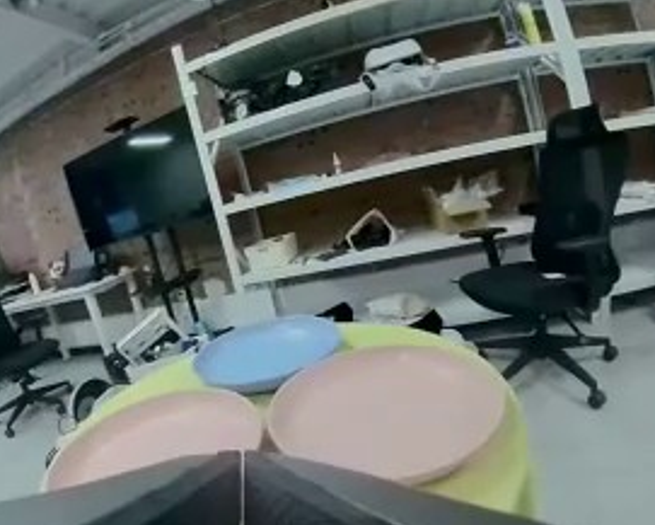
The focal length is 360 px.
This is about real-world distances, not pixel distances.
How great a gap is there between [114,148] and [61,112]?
1.188 meters

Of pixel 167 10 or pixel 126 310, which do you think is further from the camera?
pixel 126 310

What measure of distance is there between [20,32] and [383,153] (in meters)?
2.973

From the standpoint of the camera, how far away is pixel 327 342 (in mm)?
587

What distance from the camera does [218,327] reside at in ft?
9.241

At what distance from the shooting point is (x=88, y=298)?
7.243 feet

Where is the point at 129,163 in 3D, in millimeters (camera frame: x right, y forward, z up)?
(-1307, 2171, 687)

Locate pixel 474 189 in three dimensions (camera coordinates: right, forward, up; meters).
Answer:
(0.766, 1.877, 0.371)

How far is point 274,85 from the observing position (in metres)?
1.917

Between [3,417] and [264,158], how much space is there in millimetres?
2834

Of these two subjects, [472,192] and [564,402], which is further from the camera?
[472,192]

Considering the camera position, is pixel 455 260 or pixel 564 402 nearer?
pixel 564 402

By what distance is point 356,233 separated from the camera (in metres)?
2.065

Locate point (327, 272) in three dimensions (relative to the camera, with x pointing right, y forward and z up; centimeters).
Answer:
(0.2, 261.2, -6.9)

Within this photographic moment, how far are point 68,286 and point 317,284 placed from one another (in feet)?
6.519

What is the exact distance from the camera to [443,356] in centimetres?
46.3

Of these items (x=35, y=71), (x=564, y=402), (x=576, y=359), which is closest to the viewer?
(x=564, y=402)

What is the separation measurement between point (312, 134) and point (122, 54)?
5.766 ft

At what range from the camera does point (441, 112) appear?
2327 mm

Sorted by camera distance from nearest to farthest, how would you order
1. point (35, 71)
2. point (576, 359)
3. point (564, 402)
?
point (564, 402) → point (576, 359) → point (35, 71)

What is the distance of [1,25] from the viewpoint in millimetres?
1772

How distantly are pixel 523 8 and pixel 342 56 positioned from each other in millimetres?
1126

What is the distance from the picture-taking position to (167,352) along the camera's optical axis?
4.932 feet
